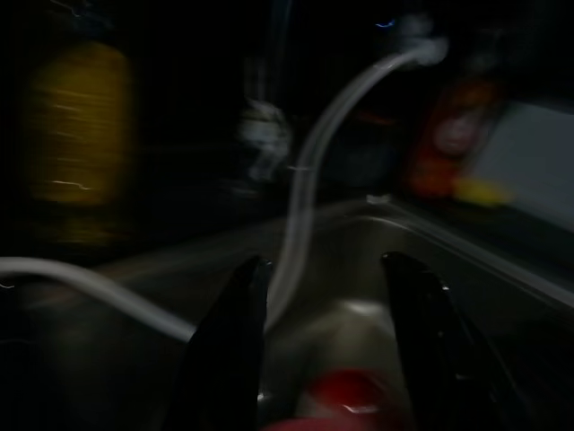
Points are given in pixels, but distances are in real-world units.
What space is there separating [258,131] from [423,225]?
309mm

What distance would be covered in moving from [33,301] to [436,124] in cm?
54.8

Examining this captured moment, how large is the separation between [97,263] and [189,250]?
3.45 inches

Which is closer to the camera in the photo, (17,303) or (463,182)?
(17,303)

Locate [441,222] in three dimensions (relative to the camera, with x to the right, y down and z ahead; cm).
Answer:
(22.9, 1.3, 56.2)

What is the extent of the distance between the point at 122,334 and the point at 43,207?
0.123 meters

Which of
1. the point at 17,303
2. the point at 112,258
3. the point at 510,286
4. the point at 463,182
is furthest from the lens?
the point at 463,182

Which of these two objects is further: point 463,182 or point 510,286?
point 463,182

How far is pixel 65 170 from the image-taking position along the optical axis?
0.299m

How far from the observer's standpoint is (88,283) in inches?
11.45

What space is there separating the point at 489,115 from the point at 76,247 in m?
0.567

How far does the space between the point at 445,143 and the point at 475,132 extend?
0.047 metres

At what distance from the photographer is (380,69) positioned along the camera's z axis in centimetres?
36.5

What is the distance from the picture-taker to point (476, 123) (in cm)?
55.7

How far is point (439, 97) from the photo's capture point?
0.555 m

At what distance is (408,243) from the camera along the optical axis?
565mm

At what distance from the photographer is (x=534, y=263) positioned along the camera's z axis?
50.1 cm

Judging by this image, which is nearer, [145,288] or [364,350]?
[145,288]

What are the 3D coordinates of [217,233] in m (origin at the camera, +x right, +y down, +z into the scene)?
(-0.079, 0.020, 0.396)

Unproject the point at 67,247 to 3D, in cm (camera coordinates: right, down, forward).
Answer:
(-18.2, 2.7, 29.9)

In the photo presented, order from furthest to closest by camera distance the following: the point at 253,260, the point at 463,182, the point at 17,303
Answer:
1. the point at 463,182
2. the point at 17,303
3. the point at 253,260

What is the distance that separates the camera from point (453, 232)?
549mm

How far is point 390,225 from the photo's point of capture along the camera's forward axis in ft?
1.869
